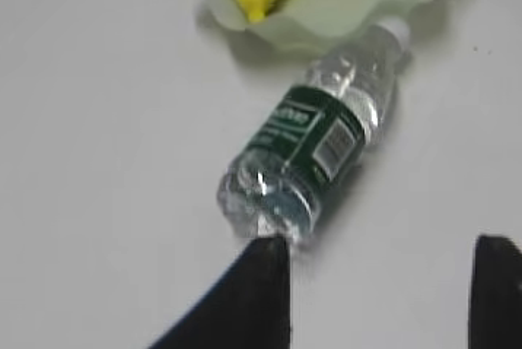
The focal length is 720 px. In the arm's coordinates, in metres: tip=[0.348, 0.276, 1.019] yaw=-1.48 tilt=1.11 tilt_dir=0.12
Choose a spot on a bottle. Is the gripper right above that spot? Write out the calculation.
Bottle: at (276, 187)
Spot straight below the gripper: below the picture
Error right in the picture ≈ -0.058 m
Error up in the picture ≈ 0.164 m
Picture right, in the arm's axes = (cos(yaw), sin(yaw)) = (cos(-1.48), sin(-1.48)) = (0.091, -0.996)
Picture up, in the arm's axes = (-sin(yaw), cos(yaw)) = (0.996, 0.091)
Move = error right × picture right + error up × picture up = -0.058 × (0.091, -0.996) + 0.164 × (0.996, 0.091) = (0.158, 0.073) m
Goal = tip + move = (0.348, 0.276) + (0.158, 0.073) = (0.506, 0.349) m
Length of the move = √(0.158² + 0.073²) = 0.174 m
Lined up (within 0.02 m)? 0.174 ≥ 0.02, so no
